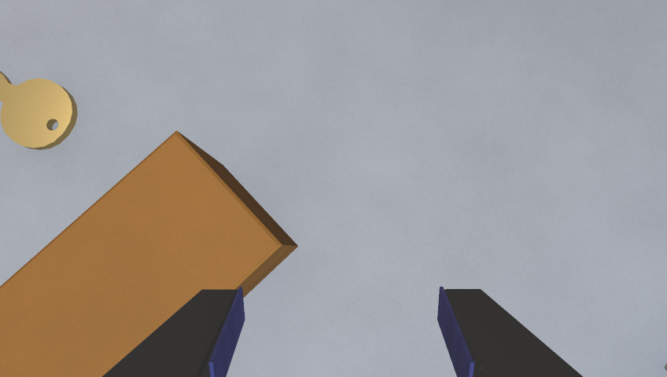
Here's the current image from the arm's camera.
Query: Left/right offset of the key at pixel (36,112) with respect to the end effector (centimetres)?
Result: left by 10
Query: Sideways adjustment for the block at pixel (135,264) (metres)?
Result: left by 0.05
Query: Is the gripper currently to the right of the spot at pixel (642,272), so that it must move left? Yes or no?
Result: no
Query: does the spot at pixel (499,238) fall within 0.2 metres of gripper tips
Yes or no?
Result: yes
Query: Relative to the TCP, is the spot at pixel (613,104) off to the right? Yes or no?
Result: yes
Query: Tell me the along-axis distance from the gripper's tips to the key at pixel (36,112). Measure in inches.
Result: 3
